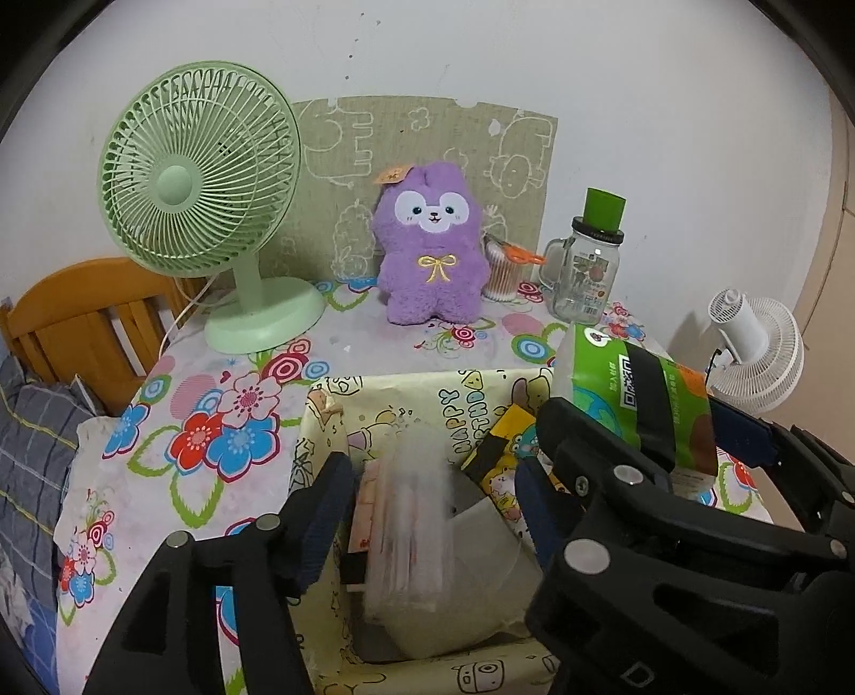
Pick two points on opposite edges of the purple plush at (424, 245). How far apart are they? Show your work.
Physical size: about 11.7 cm
Endpoints: (383, 249), (479, 240)
Size in pixels = sqrt((479 - 383)^2 + (249 - 240)^2) = 96 px
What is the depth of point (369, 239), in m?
0.458
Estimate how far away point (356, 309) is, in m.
0.420
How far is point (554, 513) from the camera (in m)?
0.076
